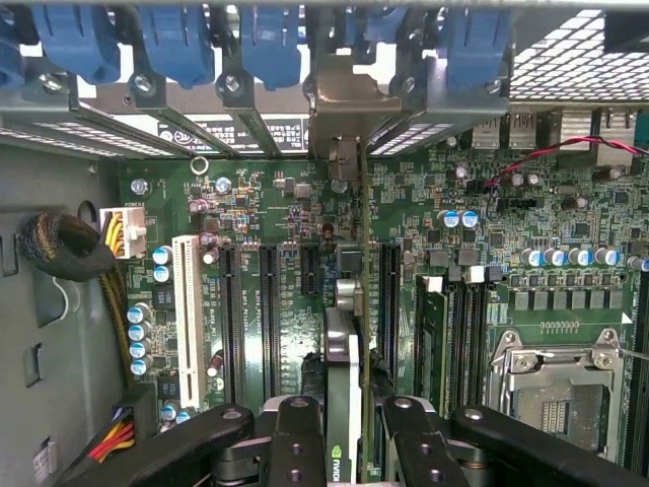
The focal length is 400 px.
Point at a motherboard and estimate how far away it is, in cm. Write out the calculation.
Location: (505, 291)
Opposite edges: (128, 272), (637, 312)
Size in the image = sqrt((637 - 128)**2 + (312 - 272)**2) = 511 px
Actual size ~ 27.4 cm
Depth = focal length * actual size / size in the image = 400 * 27.4 / 511 = 21.4 cm
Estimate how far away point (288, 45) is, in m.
0.080
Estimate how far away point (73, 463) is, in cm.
16.2
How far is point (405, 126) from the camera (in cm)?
11.3
